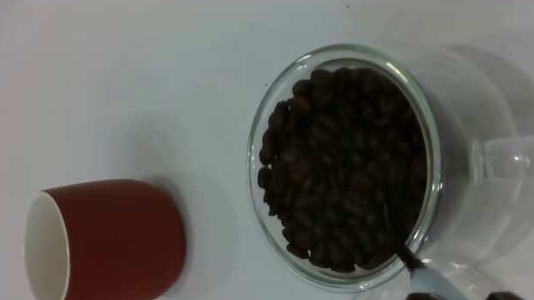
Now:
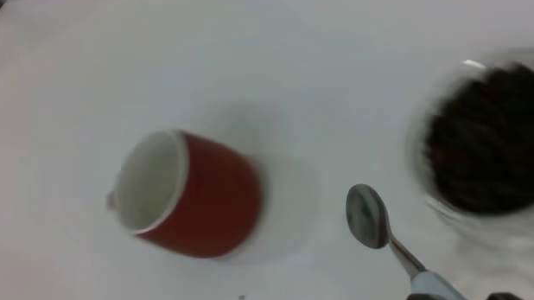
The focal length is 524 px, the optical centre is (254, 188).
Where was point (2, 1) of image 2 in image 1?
out of view
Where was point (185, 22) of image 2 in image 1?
[73, 34]
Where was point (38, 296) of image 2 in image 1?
out of view
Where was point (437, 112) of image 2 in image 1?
[264, 145]
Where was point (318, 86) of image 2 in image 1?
[201, 85]
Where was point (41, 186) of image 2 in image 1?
[13, 233]
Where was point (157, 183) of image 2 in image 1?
[66, 245]
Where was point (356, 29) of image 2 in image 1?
[219, 9]
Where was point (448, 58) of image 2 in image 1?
[313, 26]
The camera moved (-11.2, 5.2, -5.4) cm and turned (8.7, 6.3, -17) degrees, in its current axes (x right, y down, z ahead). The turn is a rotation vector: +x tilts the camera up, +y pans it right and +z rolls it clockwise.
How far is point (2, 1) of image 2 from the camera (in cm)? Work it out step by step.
Match in image 1: out of view, so can't triangulate
Depth by eye ≈ 86.5 cm
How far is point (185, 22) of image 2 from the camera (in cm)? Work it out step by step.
Match in image 1: (73, 34)
Lens distortion: small
Without the rotation = (73, 34) rotated by (-8.7, -6.3, 17) degrees = (58, 58)
Disparity in x = 58 - 185 = -127 px
Pixels from centre = 58 - 254 = -196 px
Depth = (focal length · move right - pixels from centre · move ahead) / disparity = (524 · (-11.2) - (-196) · (-5.4)) / (-127) = (-5868.8 - 1058.4) / (-127) = -6927.2 / (-127) = 54.5 cm
